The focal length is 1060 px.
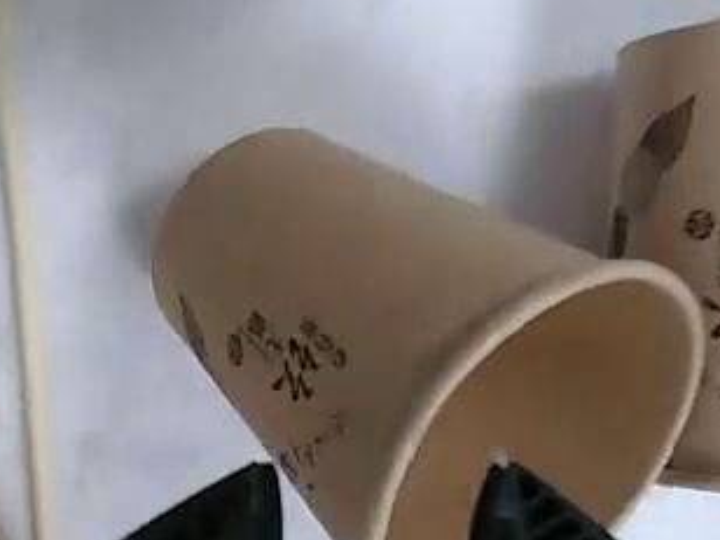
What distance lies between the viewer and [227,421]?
0.250 meters

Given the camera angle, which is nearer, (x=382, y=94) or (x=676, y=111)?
(x=676, y=111)

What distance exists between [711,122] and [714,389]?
48 millimetres

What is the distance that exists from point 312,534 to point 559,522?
0.148m

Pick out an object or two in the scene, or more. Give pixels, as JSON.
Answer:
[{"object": "paper cup", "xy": [361, 340]}]

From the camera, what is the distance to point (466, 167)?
24.6 cm

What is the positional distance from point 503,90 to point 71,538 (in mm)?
147

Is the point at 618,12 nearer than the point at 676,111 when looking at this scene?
No

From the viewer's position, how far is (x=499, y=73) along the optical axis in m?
0.244

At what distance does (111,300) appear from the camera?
0.243 meters

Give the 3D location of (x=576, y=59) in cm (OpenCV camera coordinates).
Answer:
(4.8, -4.7, 24.5)

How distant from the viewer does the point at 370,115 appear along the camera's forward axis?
0.242m

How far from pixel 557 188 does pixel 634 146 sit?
40 millimetres

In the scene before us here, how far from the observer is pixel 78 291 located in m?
0.242

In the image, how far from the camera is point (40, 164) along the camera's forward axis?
23.7cm

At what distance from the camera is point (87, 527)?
0.250 metres

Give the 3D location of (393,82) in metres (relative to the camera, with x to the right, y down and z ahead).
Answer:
(0.007, -0.042, 0.242)
